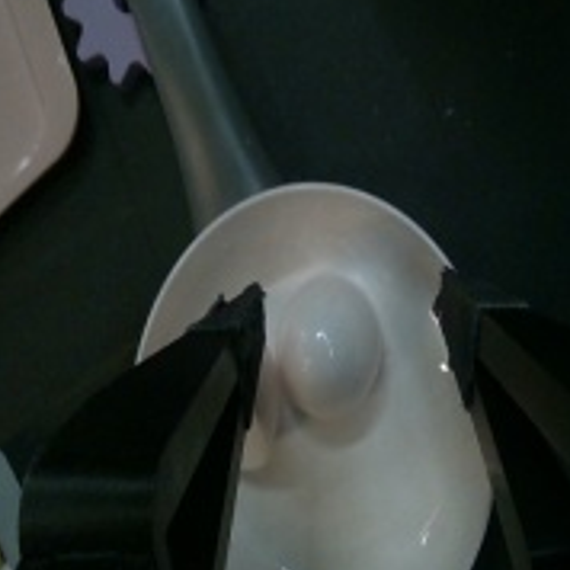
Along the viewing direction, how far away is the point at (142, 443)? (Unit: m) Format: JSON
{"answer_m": 0.080}
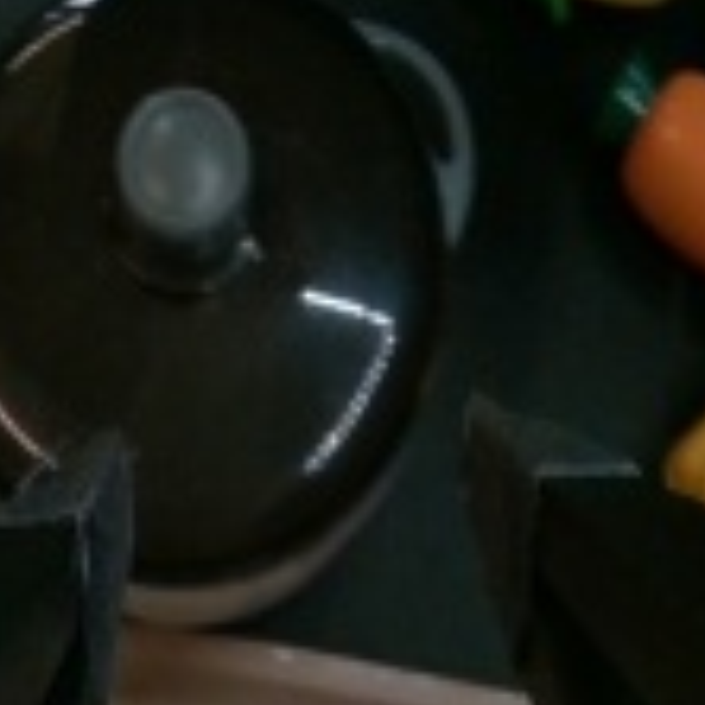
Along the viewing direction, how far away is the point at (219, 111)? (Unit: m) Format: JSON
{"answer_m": 0.236}
